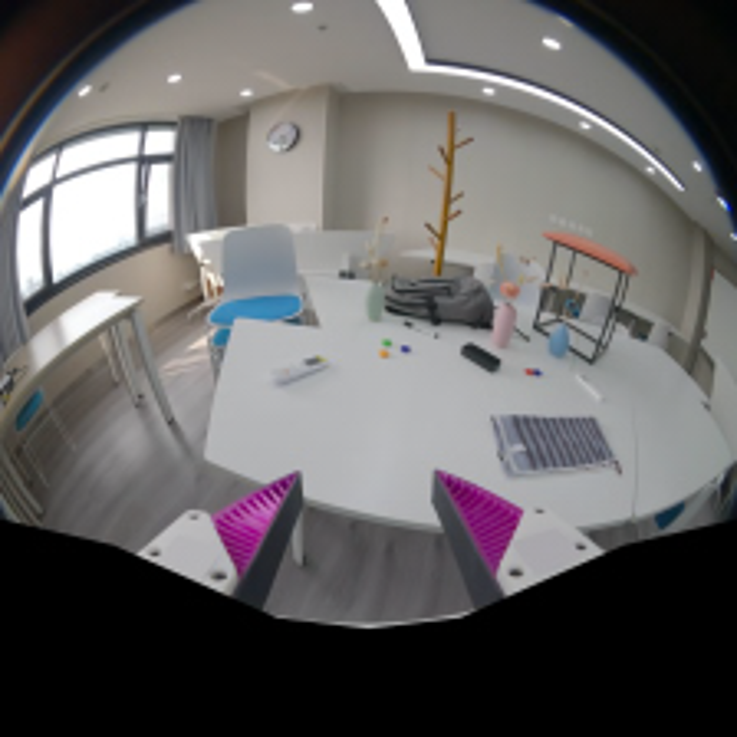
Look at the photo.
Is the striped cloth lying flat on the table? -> Yes, the striped cloth is spread out flat on the white tabletop.
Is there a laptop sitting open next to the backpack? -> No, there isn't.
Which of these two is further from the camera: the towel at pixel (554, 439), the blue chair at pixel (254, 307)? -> The more distant is the blue chair.
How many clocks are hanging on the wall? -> Just one.
